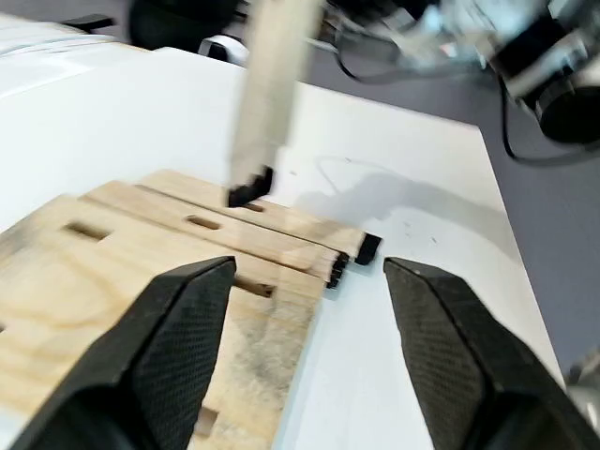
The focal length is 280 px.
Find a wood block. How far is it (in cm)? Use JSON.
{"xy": [292, 252], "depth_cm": 24.4}
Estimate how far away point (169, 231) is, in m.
0.231
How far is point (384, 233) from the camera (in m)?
0.307
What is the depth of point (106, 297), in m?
0.182
